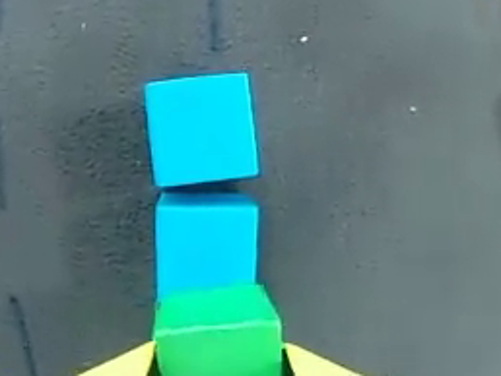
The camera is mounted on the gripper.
the resting blue cube at pixel <199, 117> width, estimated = 1 in
the resting blue cube at pixel <199, 117> vs the green cube at pixel <216, 336> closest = the green cube
